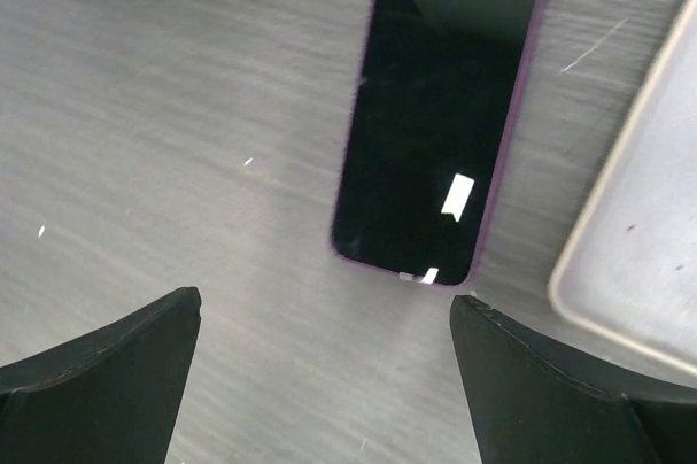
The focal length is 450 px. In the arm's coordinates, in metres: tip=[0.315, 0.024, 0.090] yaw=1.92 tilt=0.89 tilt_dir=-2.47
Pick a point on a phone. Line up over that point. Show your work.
Phone: at (450, 37)
Going straight down, the gripper lands at: (382, 278)
Offset right in the image ≈ 0.032 m
Offset up in the image ≈ 0.108 m
Image right, in the arm's axes = (cos(yaw), sin(yaw)) = (cos(1.92), sin(1.92)) = (-0.342, 0.940)
Image up, in the arm's axes = (-sin(yaw), cos(yaw)) = (-0.940, -0.342)
Move = offset right * image right + offset up * image up = 0.032 * (-0.342, 0.940) + 0.108 * (-0.940, -0.342) = (-0.112, -0.007) m
Target = tip + move = (0.315, 0.024) + (-0.112, -0.007) = (0.203, 0.017) m
Distance to move = sqrt((-0.112)^2 + (-0.007)^2) = 0.112 m
Lined up before moving (within 0.02 m)? 0.112 >= 0.02, so no
